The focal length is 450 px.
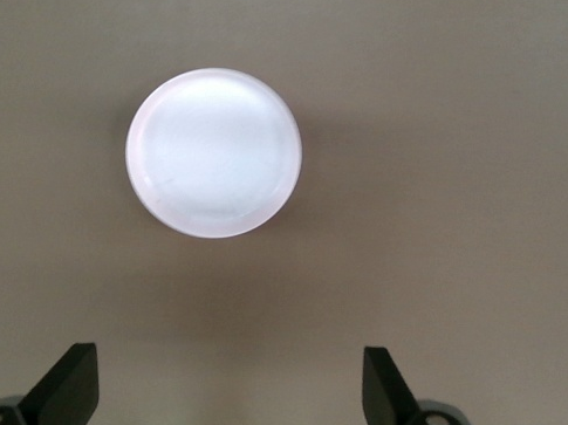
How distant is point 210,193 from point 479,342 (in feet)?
1.341

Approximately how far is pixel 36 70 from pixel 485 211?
0.529 meters

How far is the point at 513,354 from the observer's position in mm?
631

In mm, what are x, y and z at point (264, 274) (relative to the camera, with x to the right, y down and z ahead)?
(-25, 75, 553)

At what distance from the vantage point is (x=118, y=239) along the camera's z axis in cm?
51.8

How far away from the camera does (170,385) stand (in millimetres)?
590

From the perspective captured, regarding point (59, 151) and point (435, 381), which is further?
point (435, 381)

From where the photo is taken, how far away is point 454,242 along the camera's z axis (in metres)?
0.567

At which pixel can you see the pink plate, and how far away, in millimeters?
(213, 153), 495 millimeters

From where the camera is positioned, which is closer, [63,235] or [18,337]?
[63,235]

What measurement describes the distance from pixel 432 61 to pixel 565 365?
0.465m

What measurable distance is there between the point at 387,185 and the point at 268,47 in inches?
8.12

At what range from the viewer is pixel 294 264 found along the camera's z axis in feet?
1.812

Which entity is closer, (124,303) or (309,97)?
(309,97)

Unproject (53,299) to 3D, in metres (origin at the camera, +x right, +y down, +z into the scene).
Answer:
(-0.276, 0.104, 0.533)

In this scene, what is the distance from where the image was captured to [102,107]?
1.533 feet

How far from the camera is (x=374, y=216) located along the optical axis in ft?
1.782

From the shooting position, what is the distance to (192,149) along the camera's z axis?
0.491m
